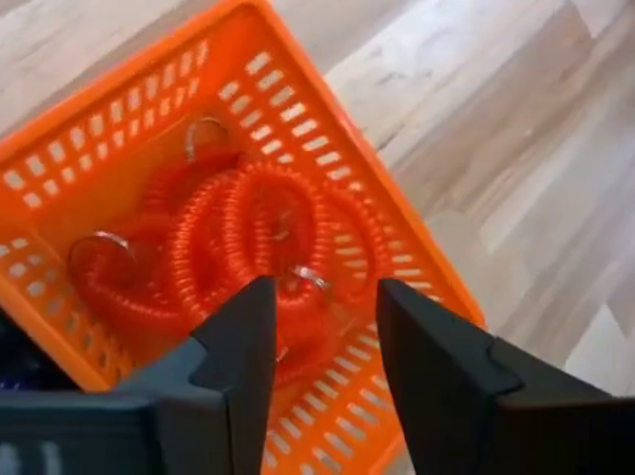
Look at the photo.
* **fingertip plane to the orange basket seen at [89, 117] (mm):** 39
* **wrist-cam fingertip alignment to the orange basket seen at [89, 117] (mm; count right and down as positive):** [-69, -38]
